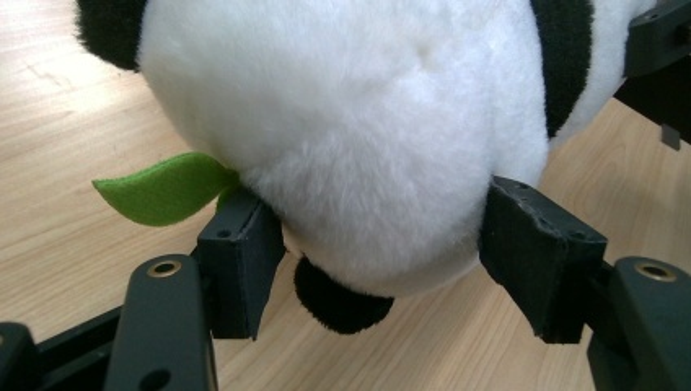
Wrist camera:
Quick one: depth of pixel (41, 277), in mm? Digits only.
153
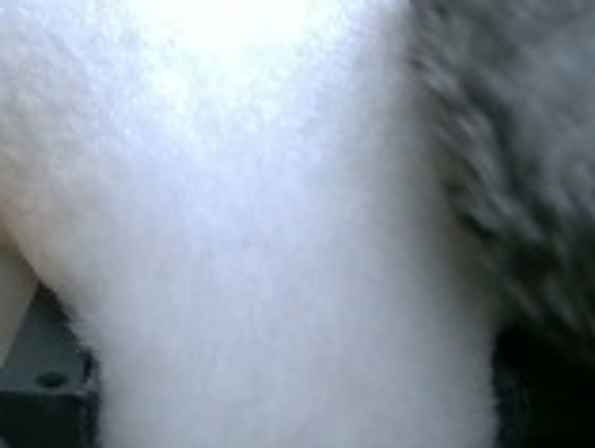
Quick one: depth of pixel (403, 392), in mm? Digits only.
80
